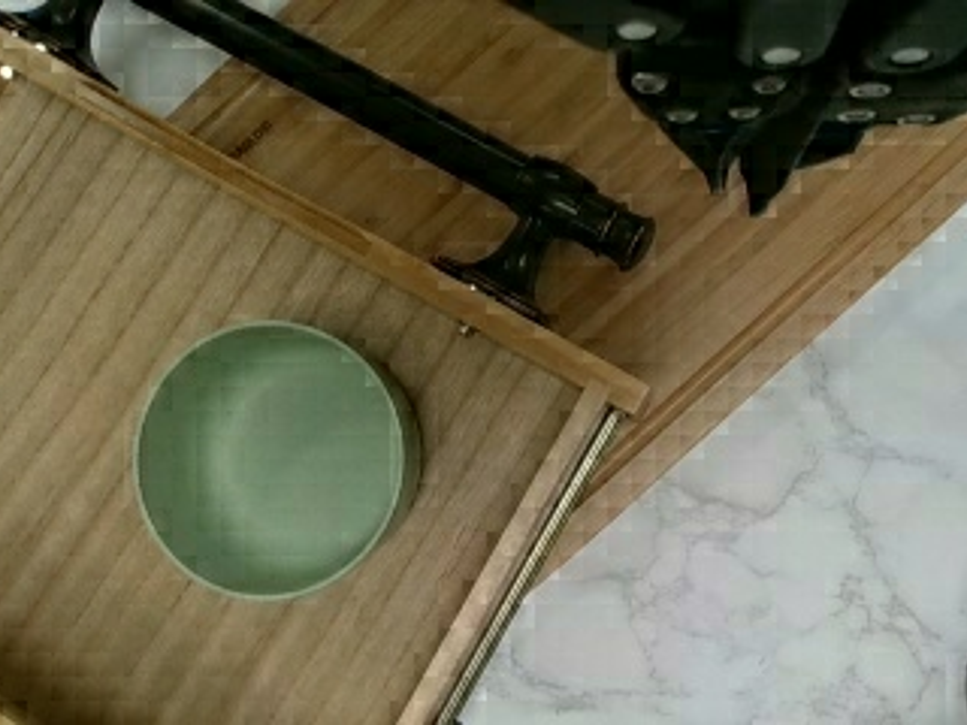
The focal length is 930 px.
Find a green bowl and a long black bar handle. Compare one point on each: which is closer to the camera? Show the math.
Green bowl: at (273, 457), depth: about 43.0 cm
Long black bar handle: at (406, 116), depth: about 38.1 cm
Comparison: 38.1 < 43.0
Answer: long black bar handle
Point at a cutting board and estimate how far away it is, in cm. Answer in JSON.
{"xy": [693, 273], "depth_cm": 44.0}
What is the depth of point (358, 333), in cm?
43.9
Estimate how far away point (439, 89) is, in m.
0.459
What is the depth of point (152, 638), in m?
0.438
